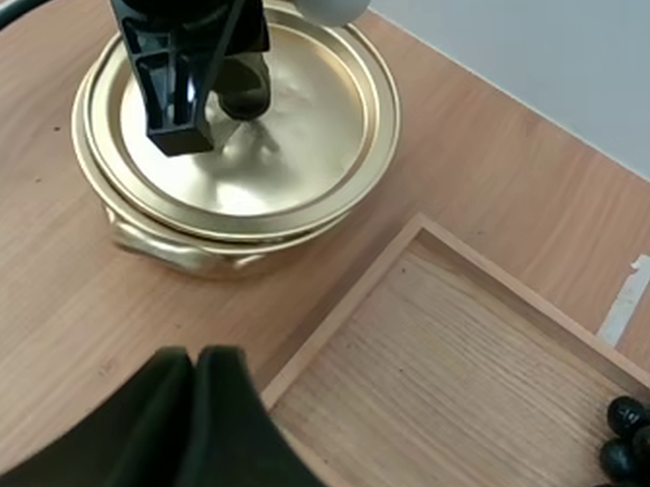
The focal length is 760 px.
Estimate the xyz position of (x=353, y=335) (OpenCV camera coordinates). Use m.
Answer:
(0.015, 0.049, 0.420)

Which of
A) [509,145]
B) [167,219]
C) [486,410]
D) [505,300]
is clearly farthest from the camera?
[509,145]

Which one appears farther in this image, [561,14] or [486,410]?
[561,14]

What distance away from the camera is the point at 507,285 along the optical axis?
43.4cm

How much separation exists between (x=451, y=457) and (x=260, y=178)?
0.562 ft

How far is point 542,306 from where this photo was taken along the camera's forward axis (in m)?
0.43

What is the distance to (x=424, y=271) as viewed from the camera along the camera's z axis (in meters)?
0.45

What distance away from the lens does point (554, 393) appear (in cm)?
42.3

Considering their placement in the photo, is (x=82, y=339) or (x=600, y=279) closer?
(x=82, y=339)

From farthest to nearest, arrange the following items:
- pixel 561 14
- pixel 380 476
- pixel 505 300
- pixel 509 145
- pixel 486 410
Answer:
pixel 509 145 → pixel 561 14 → pixel 505 300 → pixel 486 410 → pixel 380 476

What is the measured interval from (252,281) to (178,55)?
0.18 meters

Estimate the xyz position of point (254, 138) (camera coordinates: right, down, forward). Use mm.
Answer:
(-37, -56, 392)

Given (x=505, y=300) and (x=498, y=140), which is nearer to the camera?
(x=505, y=300)

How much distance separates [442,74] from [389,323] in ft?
0.68

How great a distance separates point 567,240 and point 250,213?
222 mm

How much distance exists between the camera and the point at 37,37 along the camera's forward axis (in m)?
0.50

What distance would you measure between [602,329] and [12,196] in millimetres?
357

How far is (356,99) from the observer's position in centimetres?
42.4

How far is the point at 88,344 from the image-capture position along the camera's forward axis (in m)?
0.40

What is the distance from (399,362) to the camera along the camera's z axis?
41.7 centimetres

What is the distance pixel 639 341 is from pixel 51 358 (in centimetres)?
33.4

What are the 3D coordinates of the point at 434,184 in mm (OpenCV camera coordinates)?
(70, -39, 491)

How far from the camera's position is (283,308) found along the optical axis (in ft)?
1.41
